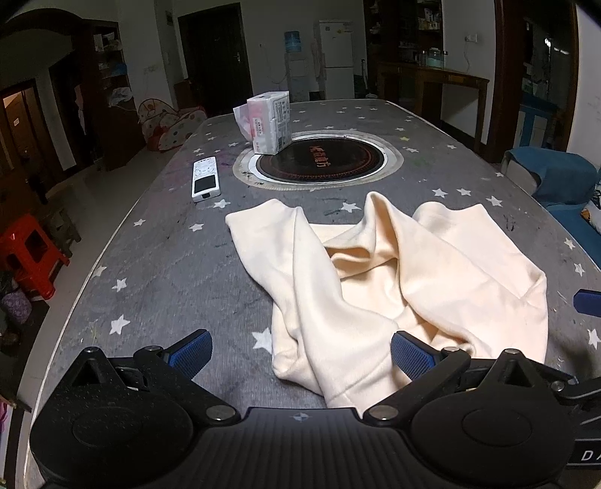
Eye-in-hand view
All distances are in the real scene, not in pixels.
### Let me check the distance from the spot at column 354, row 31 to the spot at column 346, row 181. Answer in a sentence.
From the spot at column 354, row 31 to the spot at column 346, row 181 it is 4.64 m.

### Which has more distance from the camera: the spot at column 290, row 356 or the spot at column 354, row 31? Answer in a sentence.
Of the two, the spot at column 354, row 31 and the spot at column 290, row 356, the farther is the spot at column 354, row 31.

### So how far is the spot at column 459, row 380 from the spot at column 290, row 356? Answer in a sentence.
In the real scene, the spot at column 459, row 380 and the spot at column 290, row 356 are separated by 0.12 m, point to point.

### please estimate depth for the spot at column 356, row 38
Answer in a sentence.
From the viewpoint of this photo, the spot at column 356, row 38 is 3.32 m away.

